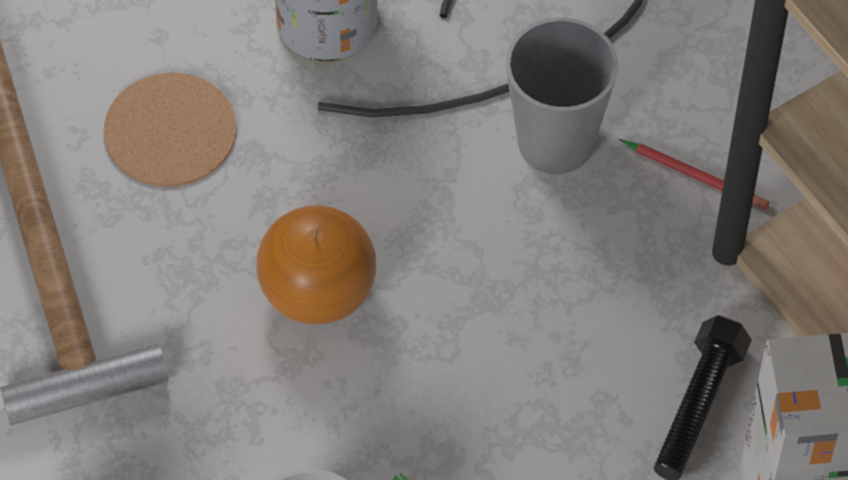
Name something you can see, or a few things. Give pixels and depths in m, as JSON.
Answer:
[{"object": "pen", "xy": [687, 169], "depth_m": 2.154}, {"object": "coaster", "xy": [170, 129], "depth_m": 2.172}]

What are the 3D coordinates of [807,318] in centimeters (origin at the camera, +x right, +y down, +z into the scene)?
(26.2, 5.4, 208.8)

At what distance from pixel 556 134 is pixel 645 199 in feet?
0.302

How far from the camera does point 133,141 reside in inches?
85.30

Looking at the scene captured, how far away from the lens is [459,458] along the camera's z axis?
204.5 cm

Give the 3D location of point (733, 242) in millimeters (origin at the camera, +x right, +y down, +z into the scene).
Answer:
(212, 2, 2095)

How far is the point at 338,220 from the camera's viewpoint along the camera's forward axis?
2056mm

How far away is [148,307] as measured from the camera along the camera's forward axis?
2102 millimetres

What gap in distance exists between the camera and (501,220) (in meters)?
2.140

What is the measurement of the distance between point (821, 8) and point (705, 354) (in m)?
0.313

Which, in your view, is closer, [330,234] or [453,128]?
[330,234]

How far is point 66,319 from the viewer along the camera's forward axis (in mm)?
2068

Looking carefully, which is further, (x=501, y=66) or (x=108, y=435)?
(x=501, y=66)

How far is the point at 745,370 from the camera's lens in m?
2.080

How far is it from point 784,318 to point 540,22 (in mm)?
264

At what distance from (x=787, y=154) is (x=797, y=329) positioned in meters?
0.166

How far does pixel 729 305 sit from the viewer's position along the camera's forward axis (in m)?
2.106

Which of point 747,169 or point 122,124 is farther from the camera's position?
point 122,124
